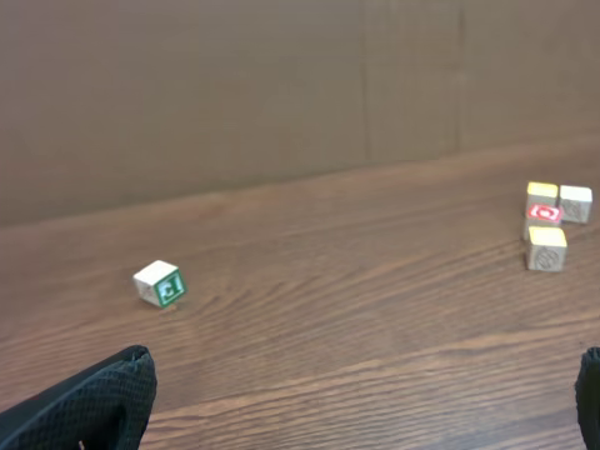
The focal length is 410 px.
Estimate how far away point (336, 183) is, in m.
0.587
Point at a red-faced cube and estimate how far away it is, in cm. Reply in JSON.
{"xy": [543, 216], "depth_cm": 40.6}
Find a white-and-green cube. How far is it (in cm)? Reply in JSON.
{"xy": [160, 283], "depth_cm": 36.6}
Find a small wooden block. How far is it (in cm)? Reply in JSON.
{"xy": [549, 241], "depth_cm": 36.9}
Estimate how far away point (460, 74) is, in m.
0.599
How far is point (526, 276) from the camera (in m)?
0.374
